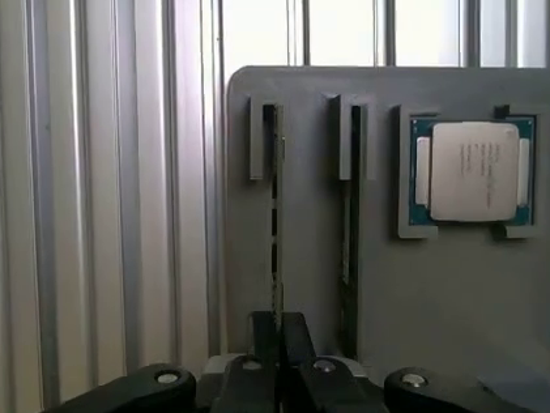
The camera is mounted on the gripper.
Could you estimate how far the fixture plate at (430, 296) is from the camera? Report lengths in cm.
24.2 centimeters
Point to the processor chip, then give the depth in cm.
(468, 171), 22.4 centimeters
